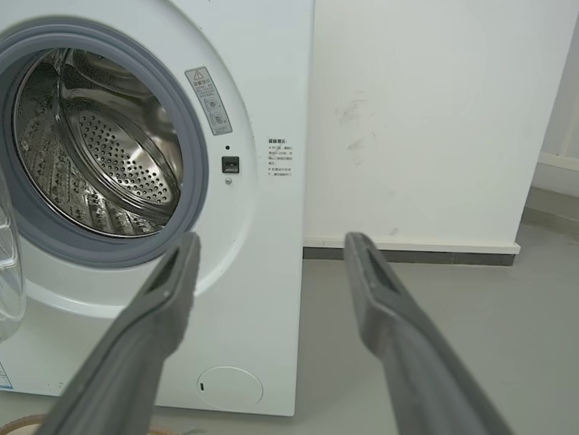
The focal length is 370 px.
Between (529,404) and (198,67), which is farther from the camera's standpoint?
(529,404)

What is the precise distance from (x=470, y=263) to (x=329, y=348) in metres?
0.610

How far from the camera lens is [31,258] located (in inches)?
21.66

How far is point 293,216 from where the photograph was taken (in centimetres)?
48.8

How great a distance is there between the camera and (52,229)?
0.559 meters

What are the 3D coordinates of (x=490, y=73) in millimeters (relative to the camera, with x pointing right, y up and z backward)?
(502, 363, -964)

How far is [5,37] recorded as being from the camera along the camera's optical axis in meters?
0.430

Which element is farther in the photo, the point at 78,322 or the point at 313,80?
the point at 313,80

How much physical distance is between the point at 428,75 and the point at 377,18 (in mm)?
192

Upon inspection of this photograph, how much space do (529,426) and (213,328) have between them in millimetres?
601

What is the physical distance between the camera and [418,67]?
96.5 centimetres

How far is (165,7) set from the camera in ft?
1.323

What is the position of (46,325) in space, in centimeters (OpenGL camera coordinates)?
(-40.4, -17.8, -58.5)

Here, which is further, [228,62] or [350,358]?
[350,358]

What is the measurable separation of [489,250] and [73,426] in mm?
1278

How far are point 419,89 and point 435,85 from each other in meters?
0.039

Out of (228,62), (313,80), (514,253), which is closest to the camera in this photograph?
(228,62)

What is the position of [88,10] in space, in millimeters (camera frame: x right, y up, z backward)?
(-230, 236, -409)

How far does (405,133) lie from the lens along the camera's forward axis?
3.394 ft

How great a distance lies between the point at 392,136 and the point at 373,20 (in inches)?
11.49

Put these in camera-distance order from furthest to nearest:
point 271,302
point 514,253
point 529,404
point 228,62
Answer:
point 514,253 > point 529,404 > point 271,302 > point 228,62

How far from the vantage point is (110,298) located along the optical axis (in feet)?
1.880

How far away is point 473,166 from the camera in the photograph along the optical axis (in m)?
1.066
